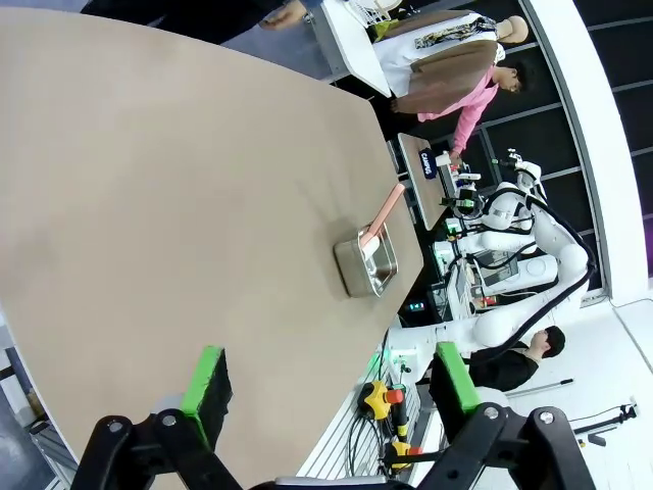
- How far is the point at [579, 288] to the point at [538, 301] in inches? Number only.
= 5.3
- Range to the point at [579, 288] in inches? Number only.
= 35.4
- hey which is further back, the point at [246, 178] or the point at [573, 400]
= point at [573, 400]
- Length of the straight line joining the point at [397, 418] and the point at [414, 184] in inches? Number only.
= 55.1
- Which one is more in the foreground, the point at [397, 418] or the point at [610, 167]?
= point at [397, 418]
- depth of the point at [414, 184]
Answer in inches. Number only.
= 81.3
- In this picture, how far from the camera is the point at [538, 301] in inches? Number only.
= 38.0
